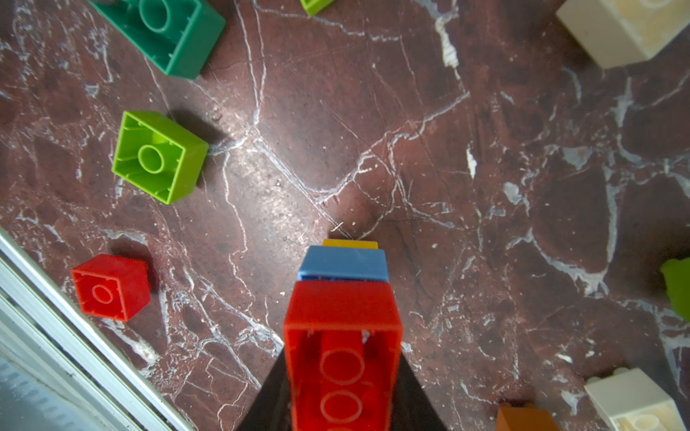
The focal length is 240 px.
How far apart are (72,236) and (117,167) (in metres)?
0.095

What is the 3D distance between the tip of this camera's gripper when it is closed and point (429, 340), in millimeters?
99

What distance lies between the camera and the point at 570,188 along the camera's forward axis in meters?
0.126

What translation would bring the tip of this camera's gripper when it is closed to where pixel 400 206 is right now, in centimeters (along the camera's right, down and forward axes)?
(3.4, -5.3, 4.3)

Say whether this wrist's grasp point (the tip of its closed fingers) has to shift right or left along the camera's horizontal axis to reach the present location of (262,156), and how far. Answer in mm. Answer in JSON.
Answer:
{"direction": "left", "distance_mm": 44}

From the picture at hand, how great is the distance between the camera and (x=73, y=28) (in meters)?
0.125

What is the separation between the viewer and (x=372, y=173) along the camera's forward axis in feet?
0.438

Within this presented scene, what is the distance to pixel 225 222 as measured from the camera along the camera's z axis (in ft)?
0.501

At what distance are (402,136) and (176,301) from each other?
189 millimetres

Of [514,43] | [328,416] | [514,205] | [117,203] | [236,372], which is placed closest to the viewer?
[328,416]

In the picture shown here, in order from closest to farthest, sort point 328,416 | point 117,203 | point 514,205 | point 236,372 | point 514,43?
1. point 328,416
2. point 514,43
3. point 514,205
4. point 117,203
5. point 236,372

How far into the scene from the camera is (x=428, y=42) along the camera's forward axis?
0.366 ft

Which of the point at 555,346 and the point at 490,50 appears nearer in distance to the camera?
the point at 490,50

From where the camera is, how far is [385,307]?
7.0cm

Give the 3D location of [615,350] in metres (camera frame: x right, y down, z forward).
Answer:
(0.176, 0.082, 0.154)

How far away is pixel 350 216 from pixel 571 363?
0.175 metres

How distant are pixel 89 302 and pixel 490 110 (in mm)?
260

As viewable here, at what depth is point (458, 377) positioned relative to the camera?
174 mm

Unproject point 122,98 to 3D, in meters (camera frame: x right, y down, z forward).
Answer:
(-0.121, -0.059, 0.134)

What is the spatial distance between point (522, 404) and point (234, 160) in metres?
0.253

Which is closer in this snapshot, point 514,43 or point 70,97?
point 514,43

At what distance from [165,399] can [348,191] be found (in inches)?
9.65

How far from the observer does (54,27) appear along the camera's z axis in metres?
0.126

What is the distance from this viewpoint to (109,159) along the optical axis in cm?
14.7

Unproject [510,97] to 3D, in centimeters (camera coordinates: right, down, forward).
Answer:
(8.2, -5.1, 11.5)

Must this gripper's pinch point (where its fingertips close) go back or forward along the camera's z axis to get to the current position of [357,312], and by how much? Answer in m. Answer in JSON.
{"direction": "back", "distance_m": 0.027}

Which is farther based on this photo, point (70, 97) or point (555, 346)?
point (555, 346)
